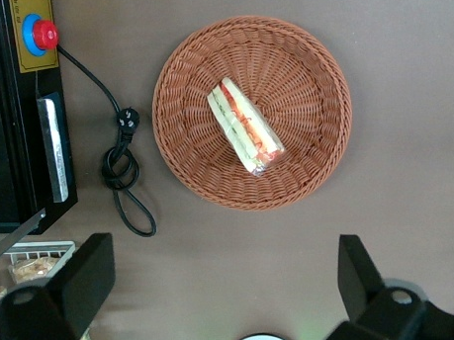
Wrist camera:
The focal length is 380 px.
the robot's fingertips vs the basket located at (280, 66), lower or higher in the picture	Lower.
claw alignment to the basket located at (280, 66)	49 mm right, then 57 mm up.
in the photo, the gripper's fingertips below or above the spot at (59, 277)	Above.
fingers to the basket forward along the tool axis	435 mm.
